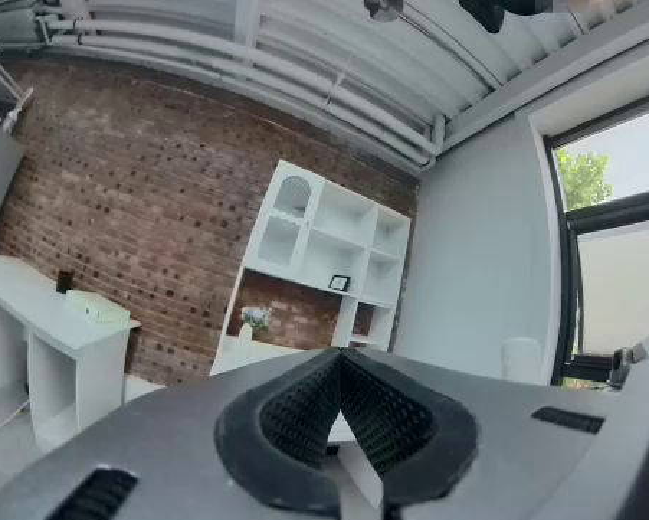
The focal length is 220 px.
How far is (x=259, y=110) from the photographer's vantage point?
150.9 centimetres

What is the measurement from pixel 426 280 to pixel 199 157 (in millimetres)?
1975

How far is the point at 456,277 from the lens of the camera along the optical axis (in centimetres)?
141.7

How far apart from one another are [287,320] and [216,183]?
3.488ft

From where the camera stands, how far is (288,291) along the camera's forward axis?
1494 mm

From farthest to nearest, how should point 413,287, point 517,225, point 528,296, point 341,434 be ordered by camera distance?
point 413,287 → point 517,225 → point 528,296 → point 341,434

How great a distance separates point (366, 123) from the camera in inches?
58.17

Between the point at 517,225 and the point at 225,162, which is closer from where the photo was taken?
the point at 517,225

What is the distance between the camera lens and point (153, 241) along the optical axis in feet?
3.99

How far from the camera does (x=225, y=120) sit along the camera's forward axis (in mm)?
1410

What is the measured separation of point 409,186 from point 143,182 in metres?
2.23

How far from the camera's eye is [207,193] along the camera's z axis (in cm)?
135.6

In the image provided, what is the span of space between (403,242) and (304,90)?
136.2 cm

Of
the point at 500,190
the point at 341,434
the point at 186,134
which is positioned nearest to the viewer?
the point at 341,434

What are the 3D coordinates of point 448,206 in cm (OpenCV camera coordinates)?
(104.2, -43.9, 162.6)

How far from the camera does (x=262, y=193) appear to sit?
1.49 meters

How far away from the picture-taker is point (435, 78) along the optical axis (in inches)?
49.28

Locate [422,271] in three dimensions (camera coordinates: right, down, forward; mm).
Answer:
(830, 108, 1744)

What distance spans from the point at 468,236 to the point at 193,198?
195.9 centimetres

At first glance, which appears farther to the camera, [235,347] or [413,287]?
[413,287]

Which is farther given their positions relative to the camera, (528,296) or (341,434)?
(528,296)

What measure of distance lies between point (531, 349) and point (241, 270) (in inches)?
45.49

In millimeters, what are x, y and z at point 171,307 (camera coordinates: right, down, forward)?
(-968, 315, 1237)
